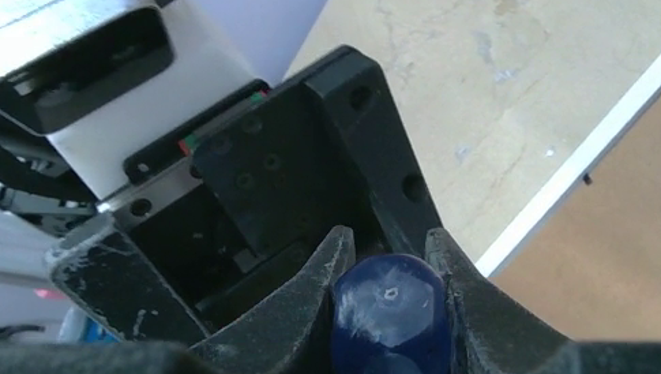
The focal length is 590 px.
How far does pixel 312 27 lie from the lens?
0.768 meters

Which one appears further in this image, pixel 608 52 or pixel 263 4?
pixel 263 4

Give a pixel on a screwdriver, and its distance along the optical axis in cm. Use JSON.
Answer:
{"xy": [390, 359], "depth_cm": 9.3}

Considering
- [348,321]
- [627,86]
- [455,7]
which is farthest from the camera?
[455,7]

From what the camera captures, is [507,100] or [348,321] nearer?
[348,321]

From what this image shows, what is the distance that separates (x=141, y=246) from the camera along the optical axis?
0.564 ft

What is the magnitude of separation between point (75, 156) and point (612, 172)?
29.9cm

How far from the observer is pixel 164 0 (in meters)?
0.153

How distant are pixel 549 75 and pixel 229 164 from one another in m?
0.314

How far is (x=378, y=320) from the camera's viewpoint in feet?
0.309

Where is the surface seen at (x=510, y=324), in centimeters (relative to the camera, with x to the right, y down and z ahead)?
(2.6, 2.0, 8.4)

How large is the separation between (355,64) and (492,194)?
0.282 meters

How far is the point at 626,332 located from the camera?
1.033 feet

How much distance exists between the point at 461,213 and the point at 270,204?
295 millimetres

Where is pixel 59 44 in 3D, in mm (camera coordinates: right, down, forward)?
(-59, -32, 137)

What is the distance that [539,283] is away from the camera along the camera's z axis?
36.9 centimetres

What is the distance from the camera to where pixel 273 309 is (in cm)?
9.5

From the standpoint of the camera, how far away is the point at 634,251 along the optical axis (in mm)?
322
